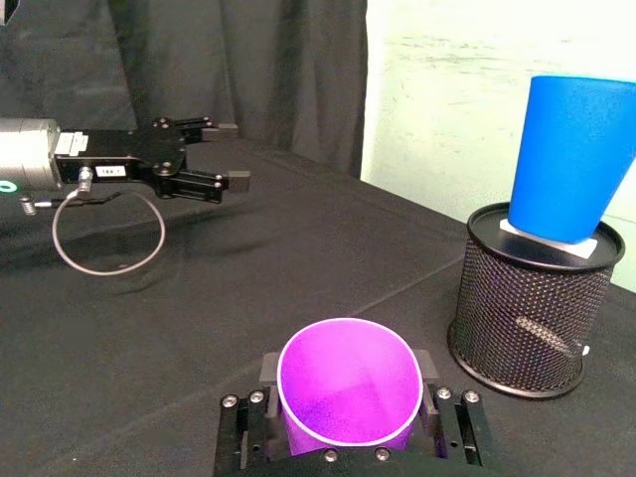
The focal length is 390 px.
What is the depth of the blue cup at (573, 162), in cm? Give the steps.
True size ≈ 8.8 cm
Edge pixels: (556, 247), (591, 76)
Size in pixels = sqrt((591 - 556)^2 + (247 - 76)^2) = 175 px
Distance = focal length * true size / size in pixels = 390 * 8.8 / 175 = 19.6 cm
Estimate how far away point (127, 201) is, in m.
0.525
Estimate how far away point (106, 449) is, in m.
0.215
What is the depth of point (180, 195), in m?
0.326
